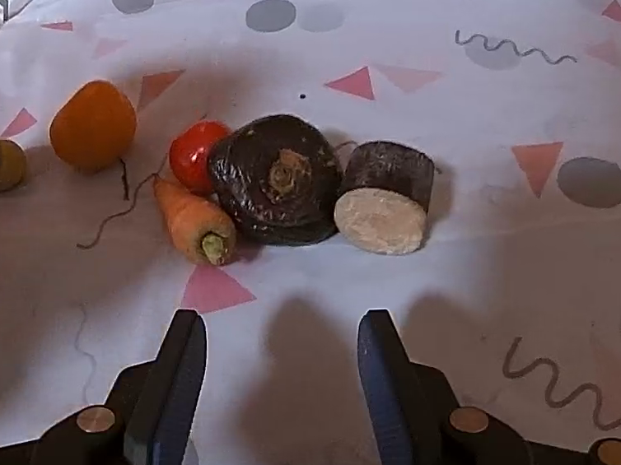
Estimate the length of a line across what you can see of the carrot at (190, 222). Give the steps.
True span ≈ 1.8 cm
Edge pixels: (177, 248), (203, 199)
Span in pixels = √((203 - 177)² + (248 - 199)²) = 55 px
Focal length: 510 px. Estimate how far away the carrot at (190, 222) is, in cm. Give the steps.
Distance = focal length × true span / span in pixels = 510 × 1.8 / 55 = 16.7 cm
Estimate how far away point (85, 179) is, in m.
0.216
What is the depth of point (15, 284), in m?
0.179
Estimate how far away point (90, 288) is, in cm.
17.5
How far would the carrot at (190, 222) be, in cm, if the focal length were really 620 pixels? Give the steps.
Distance = focal length × true span / span in pixels = 620 × 1.8 / 55 = 20.3 cm
